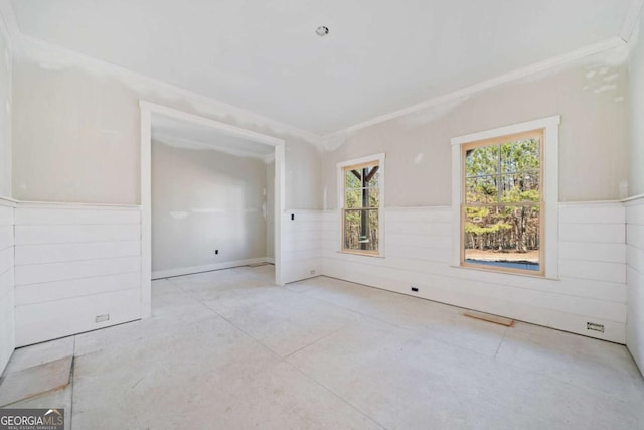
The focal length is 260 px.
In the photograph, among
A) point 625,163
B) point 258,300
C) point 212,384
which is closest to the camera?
point 212,384

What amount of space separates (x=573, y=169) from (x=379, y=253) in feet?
8.21

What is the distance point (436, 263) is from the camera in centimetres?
356

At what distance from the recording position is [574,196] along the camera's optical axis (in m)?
2.62

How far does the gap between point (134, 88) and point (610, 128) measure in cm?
492

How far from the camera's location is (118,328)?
2719 millimetres

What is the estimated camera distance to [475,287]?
322 centimetres

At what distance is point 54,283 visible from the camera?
2.47 meters

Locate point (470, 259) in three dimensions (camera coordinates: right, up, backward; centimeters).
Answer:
(197, -59, -345)

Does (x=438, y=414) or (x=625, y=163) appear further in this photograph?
(x=625, y=163)

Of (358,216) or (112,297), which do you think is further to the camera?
(358,216)

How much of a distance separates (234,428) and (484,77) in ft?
13.1

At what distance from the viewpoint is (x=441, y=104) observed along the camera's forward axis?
11.6 feet

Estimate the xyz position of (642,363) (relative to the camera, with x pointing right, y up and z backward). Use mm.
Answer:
(2308, -1065, -1869)

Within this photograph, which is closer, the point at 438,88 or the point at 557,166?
the point at 557,166

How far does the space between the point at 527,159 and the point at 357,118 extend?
240 cm

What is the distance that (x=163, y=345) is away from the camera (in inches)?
93.1

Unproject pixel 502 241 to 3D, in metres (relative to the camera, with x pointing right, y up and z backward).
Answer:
(2.38, -0.34, -3.42)

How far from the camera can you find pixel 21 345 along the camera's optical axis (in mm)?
2305

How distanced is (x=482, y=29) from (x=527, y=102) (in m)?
1.13

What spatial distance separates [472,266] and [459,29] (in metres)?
2.58

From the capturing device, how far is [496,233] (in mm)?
3449

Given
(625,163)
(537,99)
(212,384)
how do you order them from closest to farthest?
(212,384)
(625,163)
(537,99)
